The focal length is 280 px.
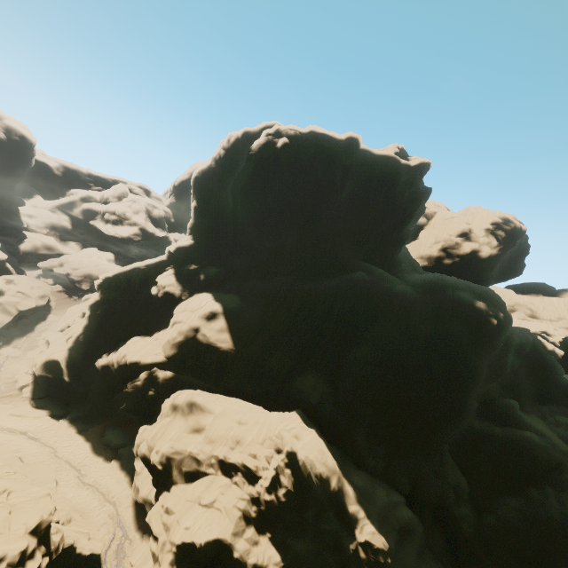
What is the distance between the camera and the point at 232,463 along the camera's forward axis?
20.0 metres

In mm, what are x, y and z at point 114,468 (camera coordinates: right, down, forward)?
(-16929, 18440, 28438)

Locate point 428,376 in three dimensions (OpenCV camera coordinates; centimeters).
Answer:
(1409, 906, 2775)

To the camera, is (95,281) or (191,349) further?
(95,281)

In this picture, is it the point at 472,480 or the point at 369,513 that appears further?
the point at 472,480

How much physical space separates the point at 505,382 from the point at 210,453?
38.0 meters

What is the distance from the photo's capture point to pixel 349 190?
4225 centimetres

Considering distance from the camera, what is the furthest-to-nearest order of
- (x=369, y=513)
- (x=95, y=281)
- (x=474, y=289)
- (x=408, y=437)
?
(x=95, y=281) → (x=474, y=289) → (x=408, y=437) → (x=369, y=513)

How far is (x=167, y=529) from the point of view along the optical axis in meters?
17.1

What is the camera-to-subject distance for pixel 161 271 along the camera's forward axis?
41.1 meters

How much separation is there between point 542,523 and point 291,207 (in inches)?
1545

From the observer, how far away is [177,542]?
16250 mm

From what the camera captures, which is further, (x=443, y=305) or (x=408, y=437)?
(x=443, y=305)

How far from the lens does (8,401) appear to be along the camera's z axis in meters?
35.0

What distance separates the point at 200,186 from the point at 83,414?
33311mm

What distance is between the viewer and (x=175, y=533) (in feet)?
54.8

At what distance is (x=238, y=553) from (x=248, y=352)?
17.2m

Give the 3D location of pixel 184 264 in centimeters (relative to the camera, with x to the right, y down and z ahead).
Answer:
(-1430, -286, 4069)

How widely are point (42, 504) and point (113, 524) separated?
10.5m

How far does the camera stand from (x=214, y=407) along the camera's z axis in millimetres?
23141

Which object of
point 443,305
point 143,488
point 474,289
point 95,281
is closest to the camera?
point 143,488

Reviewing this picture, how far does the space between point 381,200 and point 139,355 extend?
3827 cm

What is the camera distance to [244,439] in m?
21.4
